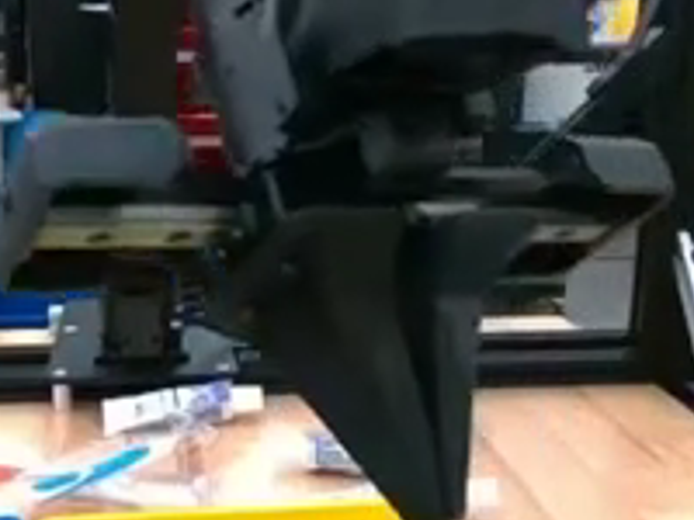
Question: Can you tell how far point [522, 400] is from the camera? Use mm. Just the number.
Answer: 758

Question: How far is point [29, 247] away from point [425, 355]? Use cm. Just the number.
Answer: 9.7

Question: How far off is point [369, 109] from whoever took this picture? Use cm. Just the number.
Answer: 27.4

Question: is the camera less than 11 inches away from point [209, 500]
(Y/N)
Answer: N

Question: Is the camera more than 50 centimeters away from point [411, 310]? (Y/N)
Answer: N

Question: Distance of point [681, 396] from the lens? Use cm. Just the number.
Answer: 77.7

